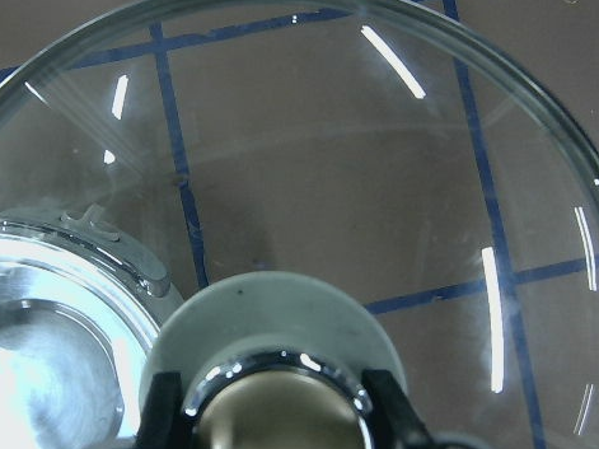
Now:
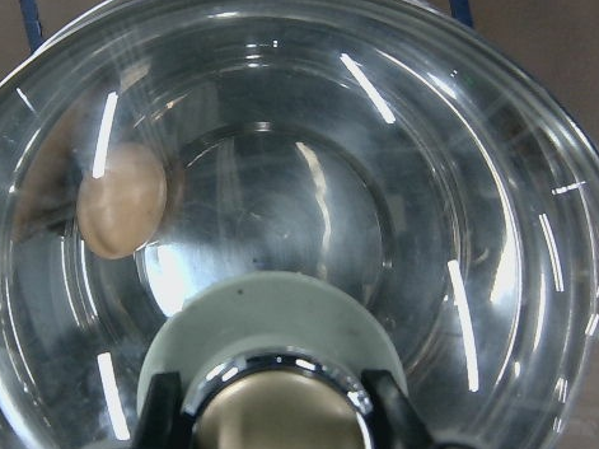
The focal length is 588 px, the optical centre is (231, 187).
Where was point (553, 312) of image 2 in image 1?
out of view
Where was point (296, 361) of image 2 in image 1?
moved
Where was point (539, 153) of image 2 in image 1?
hidden
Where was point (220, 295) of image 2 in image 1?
moved
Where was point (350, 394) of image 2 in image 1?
moved
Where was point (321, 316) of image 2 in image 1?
moved
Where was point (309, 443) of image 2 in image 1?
moved
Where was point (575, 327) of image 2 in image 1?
out of view
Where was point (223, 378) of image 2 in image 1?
moved
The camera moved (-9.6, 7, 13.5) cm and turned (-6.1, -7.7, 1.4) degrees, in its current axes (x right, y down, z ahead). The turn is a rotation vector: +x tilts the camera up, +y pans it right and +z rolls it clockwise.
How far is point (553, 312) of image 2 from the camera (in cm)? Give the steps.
Same point in image 1: out of view, so can't triangulate
Depth ≈ 20.9 cm
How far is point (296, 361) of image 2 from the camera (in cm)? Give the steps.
Same point in image 1: it moved, so can't triangulate
Depth ≈ 13.9 cm
